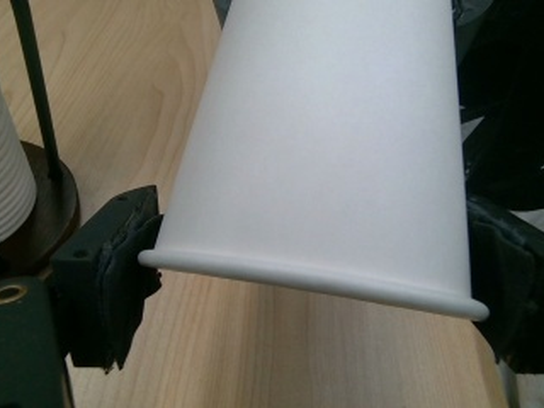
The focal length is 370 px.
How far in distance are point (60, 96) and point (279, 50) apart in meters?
0.272

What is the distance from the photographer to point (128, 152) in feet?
0.848

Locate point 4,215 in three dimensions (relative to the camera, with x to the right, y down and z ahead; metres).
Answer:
(-0.134, 0.006, 0.177)

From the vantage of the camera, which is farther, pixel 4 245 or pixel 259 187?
pixel 4 245

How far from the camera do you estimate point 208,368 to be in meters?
0.183

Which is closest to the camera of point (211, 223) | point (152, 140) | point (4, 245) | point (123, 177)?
point (211, 223)

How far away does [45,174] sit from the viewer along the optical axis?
21.7cm

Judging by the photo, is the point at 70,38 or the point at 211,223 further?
the point at 70,38

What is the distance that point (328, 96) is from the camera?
0.065m

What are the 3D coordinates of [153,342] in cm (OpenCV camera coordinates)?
(-6.0, 7.0, 18.3)

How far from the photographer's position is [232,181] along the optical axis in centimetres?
6.0

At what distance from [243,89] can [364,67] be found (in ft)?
0.073

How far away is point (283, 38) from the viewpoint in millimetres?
70

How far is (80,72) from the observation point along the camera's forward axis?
301 millimetres

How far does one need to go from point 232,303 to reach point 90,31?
0.978 ft

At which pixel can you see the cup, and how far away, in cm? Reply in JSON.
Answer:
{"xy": [322, 145], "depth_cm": 6.1}

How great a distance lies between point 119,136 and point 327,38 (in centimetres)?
23.2

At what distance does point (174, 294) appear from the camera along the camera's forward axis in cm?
20.2
